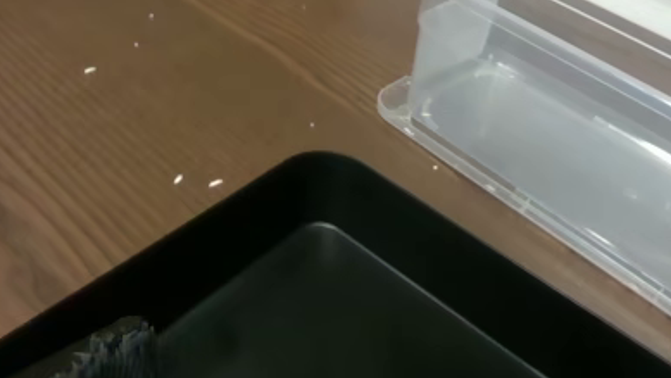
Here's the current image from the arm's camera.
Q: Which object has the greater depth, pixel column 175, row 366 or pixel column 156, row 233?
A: pixel column 156, row 233
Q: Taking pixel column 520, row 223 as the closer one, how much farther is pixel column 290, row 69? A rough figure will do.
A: 8 cm
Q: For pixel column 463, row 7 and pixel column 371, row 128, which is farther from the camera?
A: pixel column 371, row 128
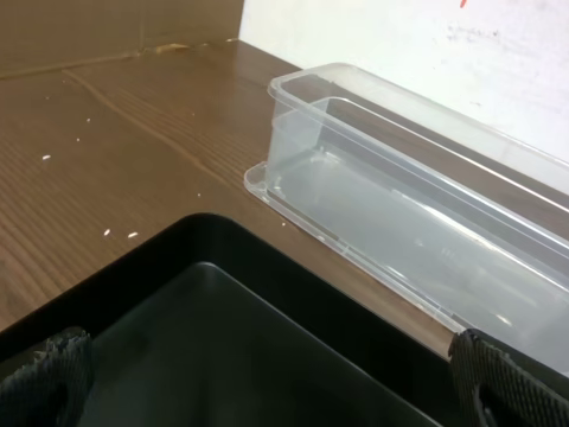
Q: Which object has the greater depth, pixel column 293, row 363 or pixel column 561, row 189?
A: pixel column 561, row 189
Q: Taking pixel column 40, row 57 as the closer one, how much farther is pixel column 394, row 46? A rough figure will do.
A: 10 cm
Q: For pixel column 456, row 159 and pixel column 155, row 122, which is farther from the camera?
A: pixel column 155, row 122
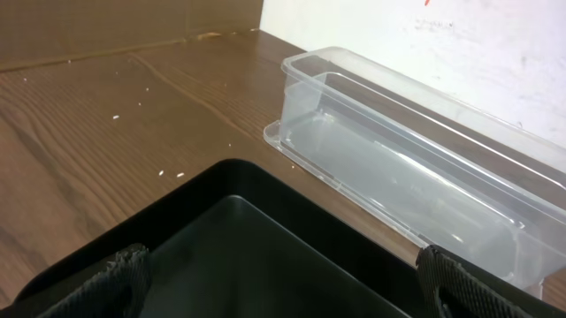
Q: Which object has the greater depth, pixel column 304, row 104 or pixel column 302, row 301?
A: pixel column 304, row 104
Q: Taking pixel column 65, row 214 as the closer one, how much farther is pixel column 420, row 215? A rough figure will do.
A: 6 cm
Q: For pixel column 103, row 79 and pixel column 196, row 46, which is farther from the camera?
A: pixel column 196, row 46
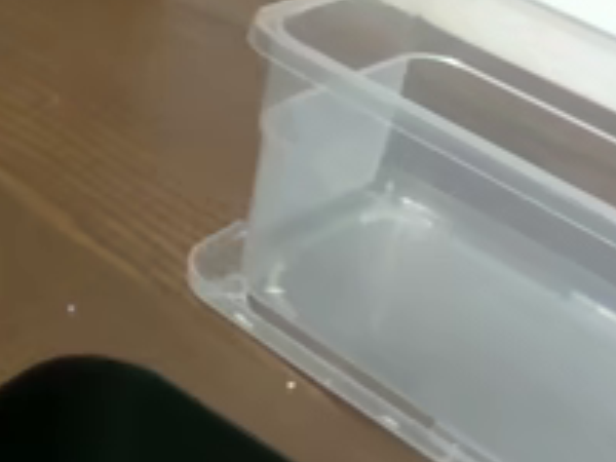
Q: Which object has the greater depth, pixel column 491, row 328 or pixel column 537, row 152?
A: pixel column 537, row 152
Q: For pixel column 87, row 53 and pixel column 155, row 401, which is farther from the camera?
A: pixel column 87, row 53
